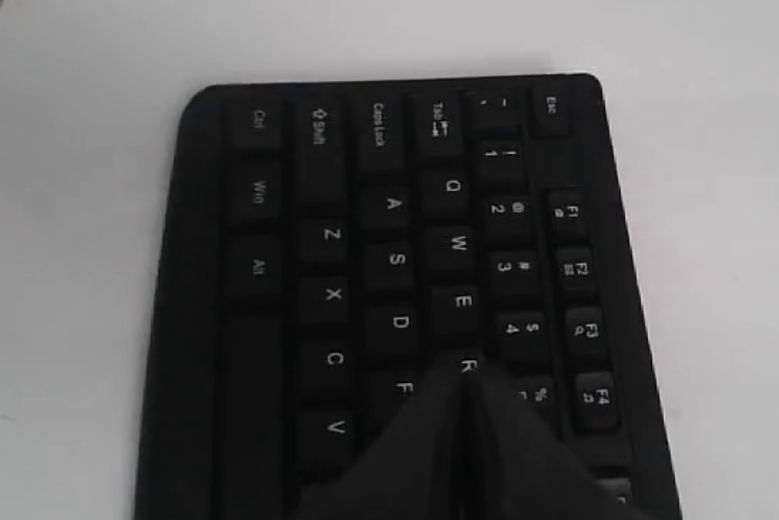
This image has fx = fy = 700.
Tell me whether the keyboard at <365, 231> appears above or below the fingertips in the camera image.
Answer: above
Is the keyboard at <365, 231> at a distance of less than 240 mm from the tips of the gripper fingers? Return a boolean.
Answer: true
